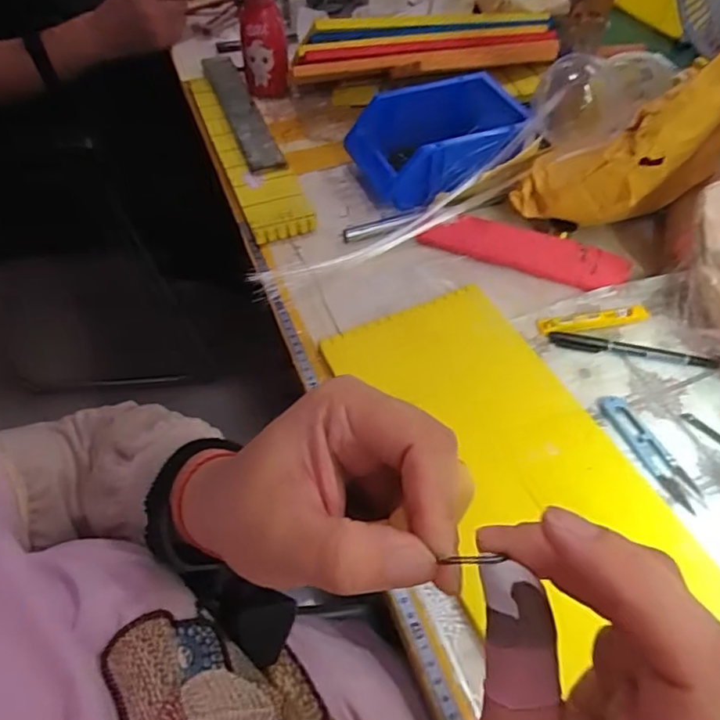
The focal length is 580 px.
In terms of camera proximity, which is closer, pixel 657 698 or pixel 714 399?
pixel 657 698

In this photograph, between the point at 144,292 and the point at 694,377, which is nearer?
the point at 694,377

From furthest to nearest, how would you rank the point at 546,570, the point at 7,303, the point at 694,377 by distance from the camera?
the point at 7,303 > the point at 694,377 > the point at 546,570

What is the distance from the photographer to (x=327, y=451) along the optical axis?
19.4 centimetres

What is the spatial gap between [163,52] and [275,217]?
1.563 feet

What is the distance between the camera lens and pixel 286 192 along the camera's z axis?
630mm

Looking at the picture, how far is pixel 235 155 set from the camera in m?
0.673

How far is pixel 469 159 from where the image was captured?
586 mm

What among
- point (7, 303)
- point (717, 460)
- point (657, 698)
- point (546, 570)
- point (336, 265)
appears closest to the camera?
point (657, 698)

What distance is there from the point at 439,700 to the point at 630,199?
0.420 meters

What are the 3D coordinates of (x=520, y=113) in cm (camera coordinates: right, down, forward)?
(17.4, -26.8, 61.8)

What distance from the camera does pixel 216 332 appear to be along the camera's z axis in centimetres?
144.2

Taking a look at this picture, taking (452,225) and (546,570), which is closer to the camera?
(546,570)

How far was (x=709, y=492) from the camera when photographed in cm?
42.3

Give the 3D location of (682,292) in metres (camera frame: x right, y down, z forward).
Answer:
(0.283, -0.060, 0.504)

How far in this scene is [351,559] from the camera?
0.169m

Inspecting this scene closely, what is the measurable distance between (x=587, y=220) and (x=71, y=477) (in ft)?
1.618

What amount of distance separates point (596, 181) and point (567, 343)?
14.6 centimetres

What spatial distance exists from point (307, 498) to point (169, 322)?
1.313 m

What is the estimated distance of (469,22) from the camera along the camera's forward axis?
2.612 ft

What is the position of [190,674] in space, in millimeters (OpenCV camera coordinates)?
(-70, 130, 246)

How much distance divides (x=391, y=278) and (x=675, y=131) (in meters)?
0.267

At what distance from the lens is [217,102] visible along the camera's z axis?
75.8 centimetres
